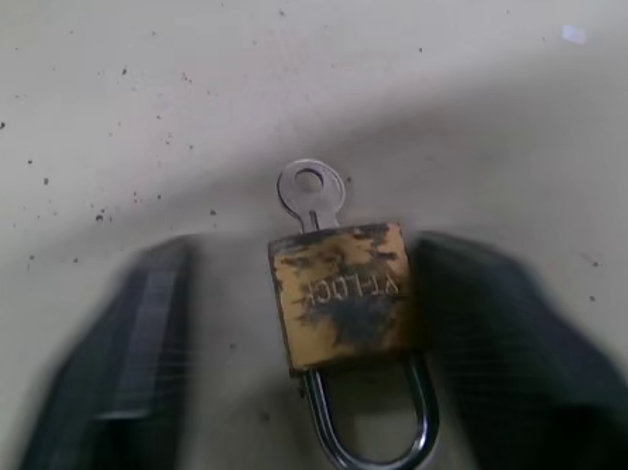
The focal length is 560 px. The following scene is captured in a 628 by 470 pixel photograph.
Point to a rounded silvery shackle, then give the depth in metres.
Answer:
(373, 432), 0.091 metres

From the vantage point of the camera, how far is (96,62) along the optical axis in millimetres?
115

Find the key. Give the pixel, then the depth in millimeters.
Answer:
(309,192), 108 millimeters

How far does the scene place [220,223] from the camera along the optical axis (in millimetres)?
103

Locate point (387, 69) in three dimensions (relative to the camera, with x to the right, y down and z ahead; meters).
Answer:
(0.016, -0.036, 0.122)

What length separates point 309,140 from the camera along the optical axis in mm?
112

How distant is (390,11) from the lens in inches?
5.06

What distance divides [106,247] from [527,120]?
0.088 m

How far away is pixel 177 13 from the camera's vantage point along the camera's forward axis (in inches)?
4.79

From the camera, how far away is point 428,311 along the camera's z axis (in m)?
0.095

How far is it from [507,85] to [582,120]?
17mm

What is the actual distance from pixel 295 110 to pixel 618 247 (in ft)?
0.219

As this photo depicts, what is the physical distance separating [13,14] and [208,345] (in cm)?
8.8

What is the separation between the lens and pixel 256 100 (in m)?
0.115

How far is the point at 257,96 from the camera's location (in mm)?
115

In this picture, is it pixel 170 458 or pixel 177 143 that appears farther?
pixel 177 143

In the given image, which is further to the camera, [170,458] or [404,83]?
[404,83]

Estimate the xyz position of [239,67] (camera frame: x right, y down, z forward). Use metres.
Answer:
(-0.016, -0.036, 0.117)
